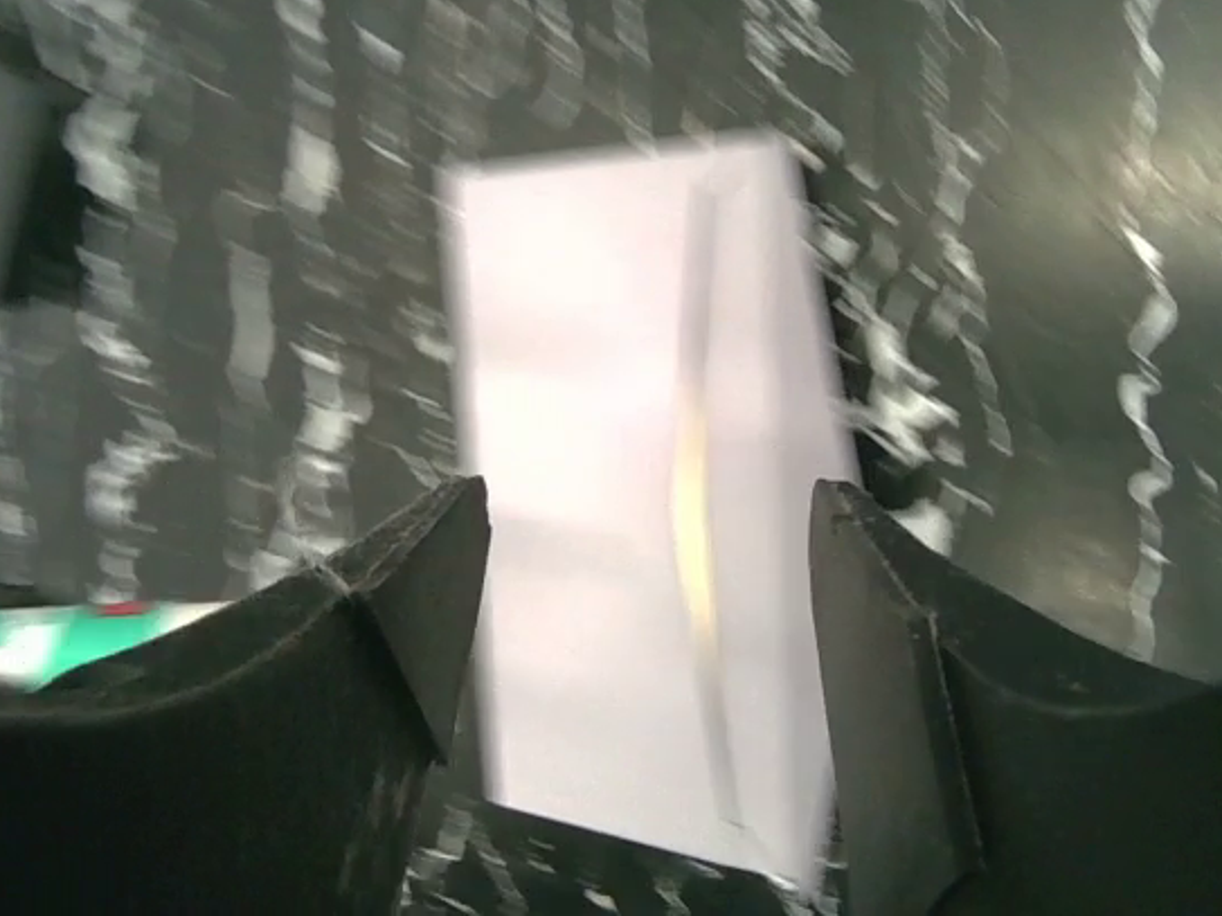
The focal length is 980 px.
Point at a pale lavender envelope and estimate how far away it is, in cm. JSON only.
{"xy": [581, 250], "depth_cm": 30.8}
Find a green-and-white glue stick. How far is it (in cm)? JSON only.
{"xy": [12, 647], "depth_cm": 16.8}
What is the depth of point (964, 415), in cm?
25.9
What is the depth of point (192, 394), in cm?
40.4
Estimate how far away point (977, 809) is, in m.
0.07
